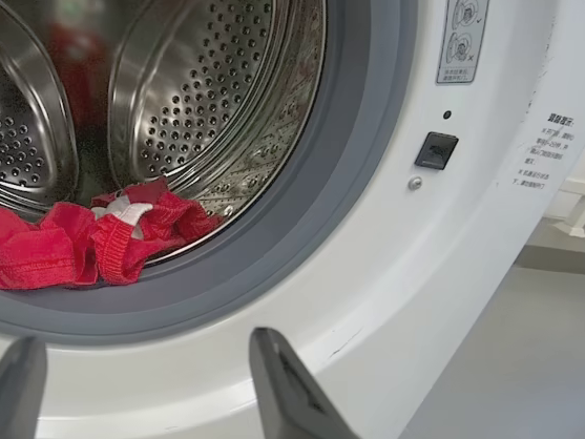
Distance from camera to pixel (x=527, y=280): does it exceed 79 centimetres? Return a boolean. true
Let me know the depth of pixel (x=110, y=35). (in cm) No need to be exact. 50 centimetres
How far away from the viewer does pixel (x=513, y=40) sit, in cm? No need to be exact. 32 centimetres
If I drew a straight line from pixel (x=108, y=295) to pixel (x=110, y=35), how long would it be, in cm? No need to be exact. 30 centimetres
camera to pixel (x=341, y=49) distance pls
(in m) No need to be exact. 0.31 metres
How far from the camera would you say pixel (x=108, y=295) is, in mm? 325 millimetres
